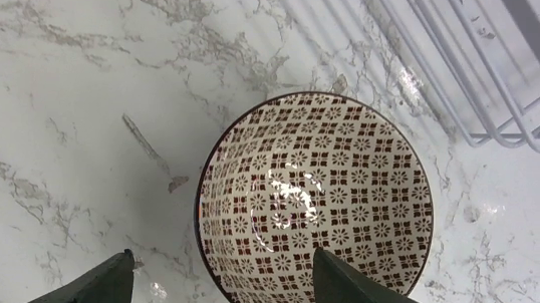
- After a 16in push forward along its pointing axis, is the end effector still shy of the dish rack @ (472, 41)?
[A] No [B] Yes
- [A]
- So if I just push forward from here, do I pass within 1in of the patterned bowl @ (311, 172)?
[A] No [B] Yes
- [A]
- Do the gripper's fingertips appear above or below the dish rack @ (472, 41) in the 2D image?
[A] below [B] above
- [A]
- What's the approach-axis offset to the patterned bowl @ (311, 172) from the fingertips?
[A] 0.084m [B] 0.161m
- [A]
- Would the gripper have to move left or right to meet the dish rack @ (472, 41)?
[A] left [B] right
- [B]
